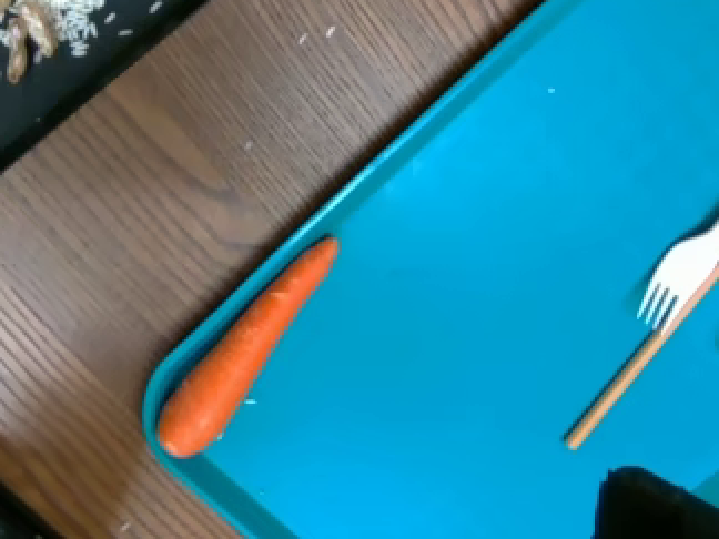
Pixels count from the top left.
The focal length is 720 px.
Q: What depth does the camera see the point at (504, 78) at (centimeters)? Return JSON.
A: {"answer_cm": 36.3}
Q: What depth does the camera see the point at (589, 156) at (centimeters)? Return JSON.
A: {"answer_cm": 38.3}
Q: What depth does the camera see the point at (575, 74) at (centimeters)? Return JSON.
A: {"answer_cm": 36.9}
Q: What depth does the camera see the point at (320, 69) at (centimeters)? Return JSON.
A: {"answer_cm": 34.3}
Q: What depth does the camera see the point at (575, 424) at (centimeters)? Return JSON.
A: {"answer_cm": 43.2}
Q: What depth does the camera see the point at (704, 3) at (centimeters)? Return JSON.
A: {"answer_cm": 37.2}
